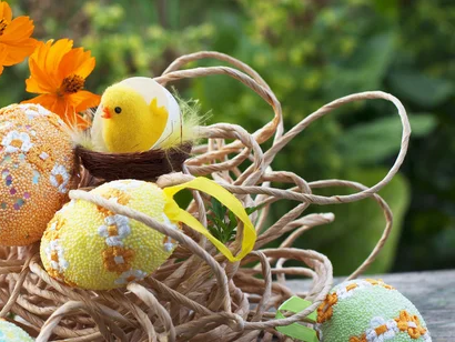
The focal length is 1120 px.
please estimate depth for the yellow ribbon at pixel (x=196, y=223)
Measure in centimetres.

Roughly 45.0 cm

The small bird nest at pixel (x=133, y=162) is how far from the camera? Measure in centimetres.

Roughly 48.2 cm

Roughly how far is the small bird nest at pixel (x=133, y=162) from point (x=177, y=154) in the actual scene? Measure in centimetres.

Roughly 2.1 cm

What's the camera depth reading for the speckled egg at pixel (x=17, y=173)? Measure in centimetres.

Roughly 47.8 cm

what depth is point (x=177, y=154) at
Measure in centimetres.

Roughly 48.9 cm

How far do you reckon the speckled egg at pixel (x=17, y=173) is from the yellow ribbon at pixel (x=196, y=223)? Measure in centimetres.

Roughly 8.2 cm

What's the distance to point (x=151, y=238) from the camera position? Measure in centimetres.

Roughly 44.8 cm

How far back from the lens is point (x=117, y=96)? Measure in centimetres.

Roughly 48.2 cm

